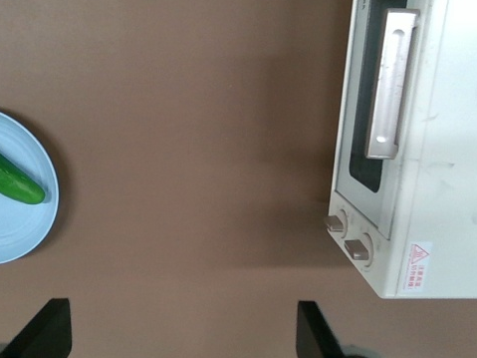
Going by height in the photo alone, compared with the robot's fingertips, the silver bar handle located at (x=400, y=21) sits higher.
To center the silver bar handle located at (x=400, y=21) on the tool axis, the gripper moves 16.9 cm to the right and 15.7 cm up.
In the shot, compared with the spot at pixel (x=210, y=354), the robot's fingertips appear higher.
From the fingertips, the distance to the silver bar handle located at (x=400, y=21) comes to 30.4 cm.
